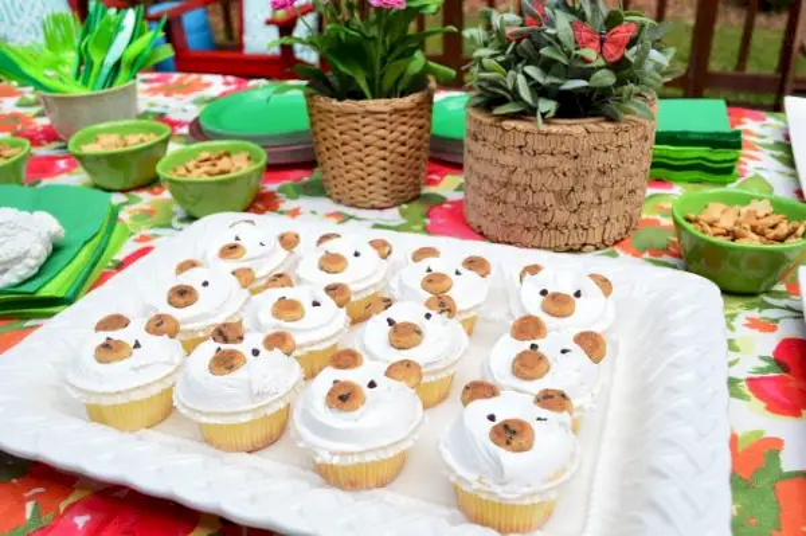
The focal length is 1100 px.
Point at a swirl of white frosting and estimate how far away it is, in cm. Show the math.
Pixel: (504, 462)
Edges: (439, 445), (575, 452)
Size in pixels = √((575 − 439)² + (452 − 445)²) = 136 px
Physical size ≈ 7.8 cm
Depth = focal length × physical size / size in pixels = 1100 × 7.8 / 136 = 63.1 cm
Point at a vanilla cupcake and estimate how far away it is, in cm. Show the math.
Pixel: (360, 419)
Edges: (333, 485), (382, 364)
Size in pixels = √((382 − 333)² + (485 − 364)²) = 131 px
Physical size ≈ 7.8 cm
Depth = focal length × physical size / size in pixels = 1100 × 7.8 / 131 = 65.5 cm
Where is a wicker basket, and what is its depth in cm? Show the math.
Pixel: (555, 180)
Edges: (465, 180), (645, 179)
Size in pixels = √((645 − 465)² + (180 − 179)²) = 180 px
Physical size ≈ 14.1 cm
Depth = focal length × physical size / size in pixels = 1100 × 14.1 / 180 = 86.2 cm
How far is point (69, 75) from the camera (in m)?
1.102
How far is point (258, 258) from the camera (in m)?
0.840
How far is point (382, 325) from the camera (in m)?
0.750
